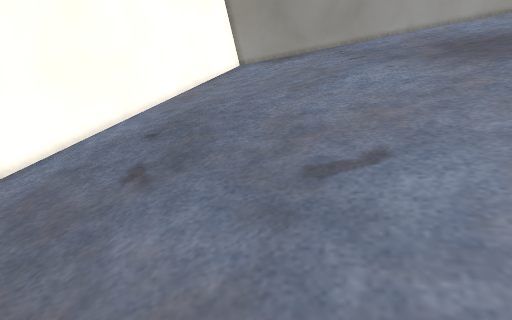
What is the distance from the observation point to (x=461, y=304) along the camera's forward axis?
0.738 feet

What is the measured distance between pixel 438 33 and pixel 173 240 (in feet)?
5.639

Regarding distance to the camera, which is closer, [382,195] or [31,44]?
[382,195]

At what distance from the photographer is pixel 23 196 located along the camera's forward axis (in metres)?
0.668

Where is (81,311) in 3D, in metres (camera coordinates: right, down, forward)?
(-0.187, 0.162, 0.307)

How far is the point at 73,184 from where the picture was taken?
66.6cm

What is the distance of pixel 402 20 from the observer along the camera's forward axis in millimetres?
1783

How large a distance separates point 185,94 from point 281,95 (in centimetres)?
71.5

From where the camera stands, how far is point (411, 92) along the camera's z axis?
0.723 metres

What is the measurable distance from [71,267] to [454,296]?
433 mm

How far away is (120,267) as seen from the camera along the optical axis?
0.358 m

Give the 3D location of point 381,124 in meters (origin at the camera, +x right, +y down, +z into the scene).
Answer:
(0.255, -0.072, 0.582)

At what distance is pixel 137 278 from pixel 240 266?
0.407 ft

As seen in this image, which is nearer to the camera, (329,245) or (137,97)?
(329,245)

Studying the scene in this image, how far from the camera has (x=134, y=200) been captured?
1.705 feet

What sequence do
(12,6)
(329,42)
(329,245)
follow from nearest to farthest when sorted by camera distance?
1. (329,245)
2. (12,6)
3. (329,42)

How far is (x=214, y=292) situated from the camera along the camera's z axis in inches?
11.41

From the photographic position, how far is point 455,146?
1.446 feet

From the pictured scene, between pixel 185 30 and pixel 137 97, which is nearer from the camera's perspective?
pixel 137 97

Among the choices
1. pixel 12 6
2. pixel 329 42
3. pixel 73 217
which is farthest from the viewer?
pixel 329 42

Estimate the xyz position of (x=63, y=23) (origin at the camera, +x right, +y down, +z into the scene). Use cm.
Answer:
(-69.2, -49.1, 103.0)

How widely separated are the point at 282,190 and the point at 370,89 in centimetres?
55.0

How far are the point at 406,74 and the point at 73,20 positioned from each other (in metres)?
1.186
